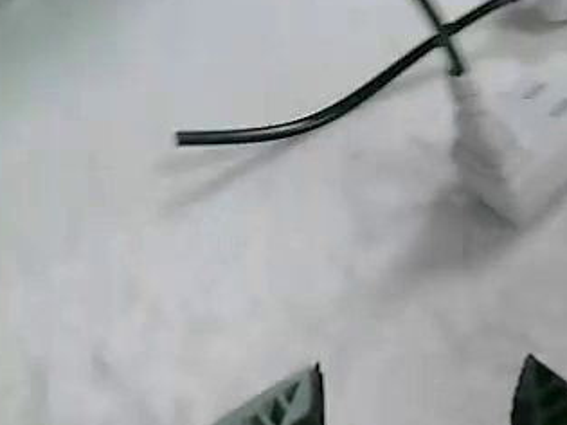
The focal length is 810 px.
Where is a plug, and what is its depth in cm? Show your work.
Pixel: (530, 137)
Edge pixels: (536, 68), (542, 208)
Apparent size = sqrt((542 - 536)^2 + (208 - 68)^2) = 140 px
Real size ≈ 4.3 cm
Distance from the camera = focal length * real size / apparent size = 810 * 4.3 / 140 = 24.9 cm
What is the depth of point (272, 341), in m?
0.246
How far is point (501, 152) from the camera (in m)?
0.224
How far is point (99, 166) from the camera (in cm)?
29.6
